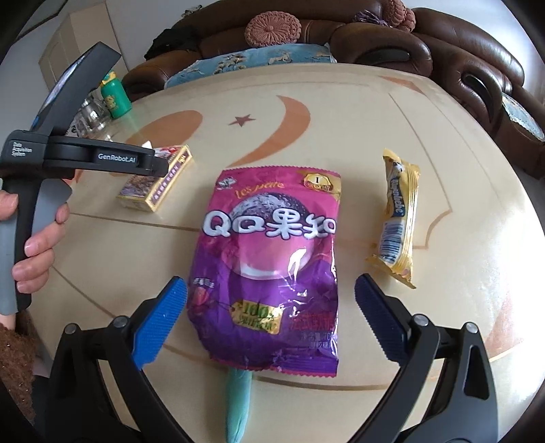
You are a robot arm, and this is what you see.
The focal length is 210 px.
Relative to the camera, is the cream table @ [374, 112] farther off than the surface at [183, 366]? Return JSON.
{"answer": true}
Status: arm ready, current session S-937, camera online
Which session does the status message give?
S-937
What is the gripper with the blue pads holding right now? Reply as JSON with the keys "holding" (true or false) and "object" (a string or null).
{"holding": false, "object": null}
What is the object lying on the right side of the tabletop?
A narrow gold and dark blue packet
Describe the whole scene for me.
A cream table with brown decorative shapes has several small items on it, including a large shiny purple packet in the middle, a little box and a green bottle. Brown sofas with round cushions stand behind it. Black gripper fingers reach in from the bottom, and a hand at the left holds a black and grey device.
